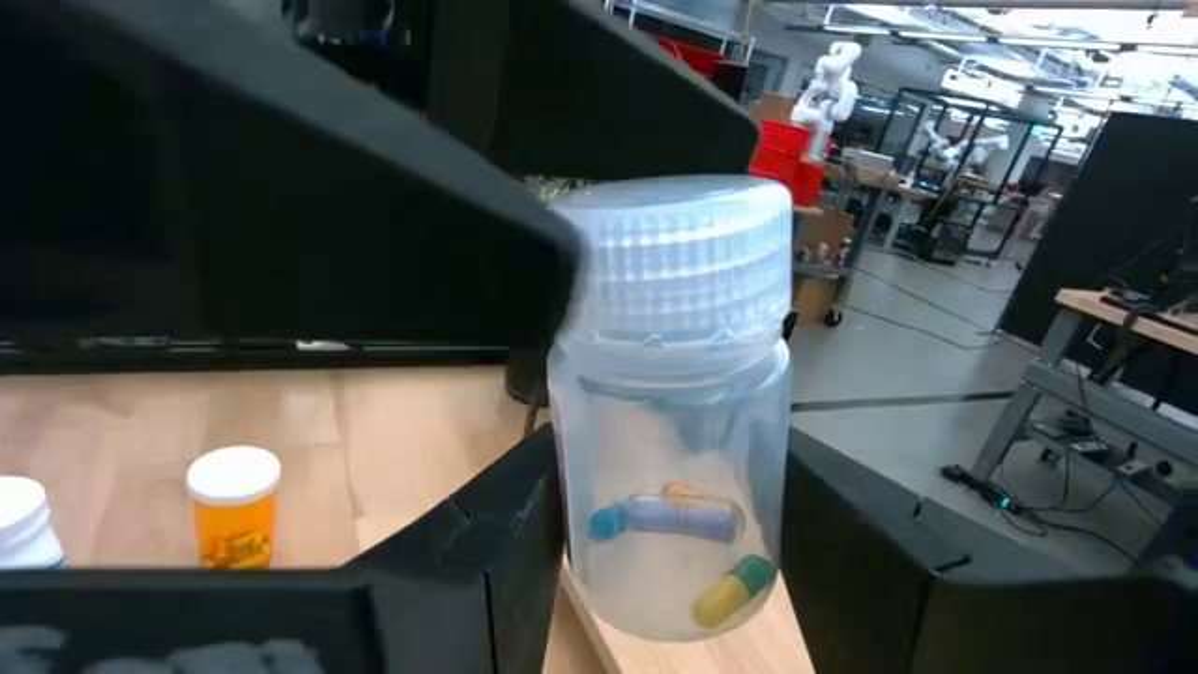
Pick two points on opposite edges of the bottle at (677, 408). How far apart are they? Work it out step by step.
Real size ~ 3.3 cm
Edge pixels: (555, 408), (788, 408)
Size in pixels = 788 - 555 = 233 px
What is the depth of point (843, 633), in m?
0.074
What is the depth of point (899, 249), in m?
5.171
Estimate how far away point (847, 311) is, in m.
4.010
